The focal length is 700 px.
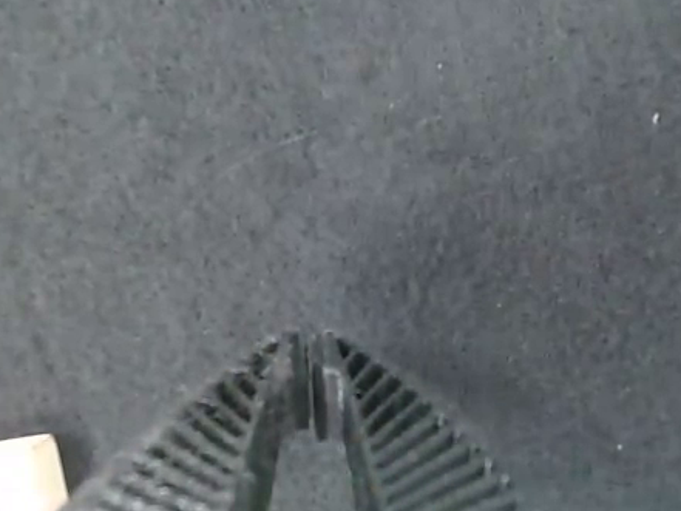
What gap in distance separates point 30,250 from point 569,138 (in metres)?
0.109

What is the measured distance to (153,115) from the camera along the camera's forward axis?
14.1 centimetres

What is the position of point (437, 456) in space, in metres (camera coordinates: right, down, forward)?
(0.013, 0.027, 0.095)

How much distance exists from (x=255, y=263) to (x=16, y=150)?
2.16 inches

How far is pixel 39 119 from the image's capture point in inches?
5.70

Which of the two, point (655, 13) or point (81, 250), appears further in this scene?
point (81, 250)

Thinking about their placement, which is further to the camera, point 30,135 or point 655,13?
point 30,135

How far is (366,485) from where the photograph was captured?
0.094 metres

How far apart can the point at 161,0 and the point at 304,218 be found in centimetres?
5.1

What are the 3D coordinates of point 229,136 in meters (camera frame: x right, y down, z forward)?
(-0.022, -0.023, 0.138)

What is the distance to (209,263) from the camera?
14.0cm

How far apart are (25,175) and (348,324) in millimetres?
73

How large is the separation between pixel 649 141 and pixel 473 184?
0.104 feet

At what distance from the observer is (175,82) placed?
0.139m

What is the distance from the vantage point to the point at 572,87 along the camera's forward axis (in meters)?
0.126

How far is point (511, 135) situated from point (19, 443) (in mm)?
115

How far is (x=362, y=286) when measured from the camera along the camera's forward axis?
0.135 m

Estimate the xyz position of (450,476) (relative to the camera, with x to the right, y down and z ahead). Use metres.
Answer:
(0.014, 0.029, 0.091)

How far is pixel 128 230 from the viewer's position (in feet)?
0.468

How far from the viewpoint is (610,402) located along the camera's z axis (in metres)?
0.128
